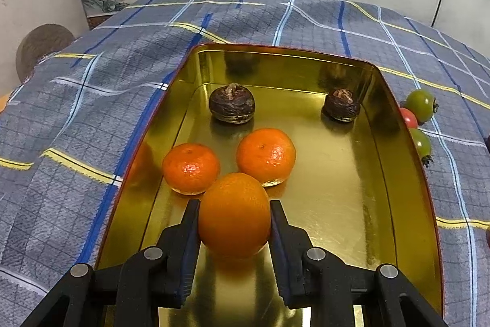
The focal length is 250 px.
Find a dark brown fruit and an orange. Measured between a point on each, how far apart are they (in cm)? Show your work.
Dark brown fruit: pixel (231, 104), depth ≈ 19.7 cm
Orange: pixel (235, 208), depth ≈ 9.8 cm
Gap across the image ≈ 5.7 cm
Depth gap = 19.7 - 9.8 = 9.9 cm
Straight-line distance = sqrt(gap across the image^2 + depth gap^2) = sqrt(5.7^2 + 9.9^2) = 11.4 cm
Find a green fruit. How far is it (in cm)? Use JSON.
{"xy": [421, 103], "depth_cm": 20.0}
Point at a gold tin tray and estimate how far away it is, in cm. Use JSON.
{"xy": [356, 190], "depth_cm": 17.2}
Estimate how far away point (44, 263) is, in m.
0.125
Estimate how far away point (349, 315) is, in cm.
4.8
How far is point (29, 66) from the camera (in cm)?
101.0
